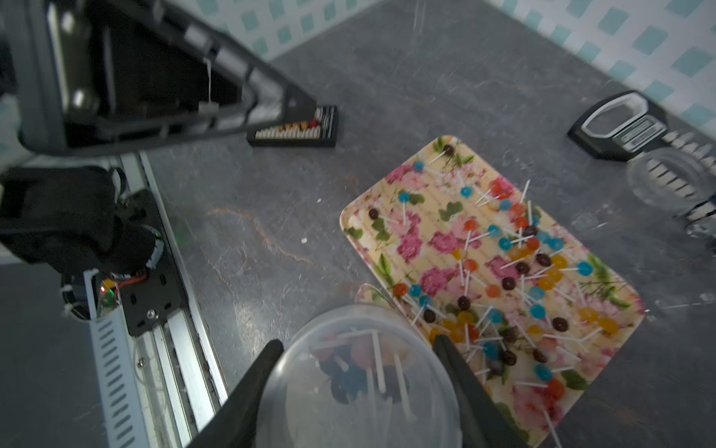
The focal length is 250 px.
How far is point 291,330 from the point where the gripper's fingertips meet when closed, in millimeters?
231

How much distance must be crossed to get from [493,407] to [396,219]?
28.2 centimetres

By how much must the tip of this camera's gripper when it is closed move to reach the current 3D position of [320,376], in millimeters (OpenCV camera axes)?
(-10, -5, -19)

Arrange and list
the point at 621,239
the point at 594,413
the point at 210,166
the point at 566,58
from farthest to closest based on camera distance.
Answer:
the point at 566,58
the point at 210,166
the point at 621,239
the point at 594,413

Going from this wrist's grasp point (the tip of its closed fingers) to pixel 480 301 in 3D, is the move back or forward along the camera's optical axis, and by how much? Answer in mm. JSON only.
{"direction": "forward", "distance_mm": 197}

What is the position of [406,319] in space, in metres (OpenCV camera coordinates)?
(0.064, 0.111, 0.293)

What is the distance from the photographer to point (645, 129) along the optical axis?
1.168 ft

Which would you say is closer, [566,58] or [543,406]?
[543,406]

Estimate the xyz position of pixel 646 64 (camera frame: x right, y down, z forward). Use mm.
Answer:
(479, -230, 406)

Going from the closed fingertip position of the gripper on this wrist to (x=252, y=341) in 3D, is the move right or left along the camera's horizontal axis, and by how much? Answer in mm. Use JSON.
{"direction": "left", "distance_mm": 120}

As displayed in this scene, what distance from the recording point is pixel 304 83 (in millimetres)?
470

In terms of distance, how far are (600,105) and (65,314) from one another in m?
0.800

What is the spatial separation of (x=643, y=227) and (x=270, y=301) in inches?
18.92

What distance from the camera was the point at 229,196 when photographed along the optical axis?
1.256 feet

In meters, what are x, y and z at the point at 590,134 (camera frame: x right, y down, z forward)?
(0.344, -0.110, 0.360)

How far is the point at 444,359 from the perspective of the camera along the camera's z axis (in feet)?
0.265

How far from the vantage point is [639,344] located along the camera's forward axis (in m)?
0.268

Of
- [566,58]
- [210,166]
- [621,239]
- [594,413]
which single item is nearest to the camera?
[594,413]

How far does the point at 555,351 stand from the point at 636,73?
470 mm

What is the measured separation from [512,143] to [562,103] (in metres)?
0.118

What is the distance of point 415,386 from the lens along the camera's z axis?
0.242ft

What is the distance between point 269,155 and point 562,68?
20.52 inches

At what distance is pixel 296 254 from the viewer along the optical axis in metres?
0.338

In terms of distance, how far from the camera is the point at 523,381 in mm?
259

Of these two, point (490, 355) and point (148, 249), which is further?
point (148, 249)

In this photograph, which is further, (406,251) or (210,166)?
(210,166)

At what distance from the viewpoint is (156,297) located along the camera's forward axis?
0.320 m
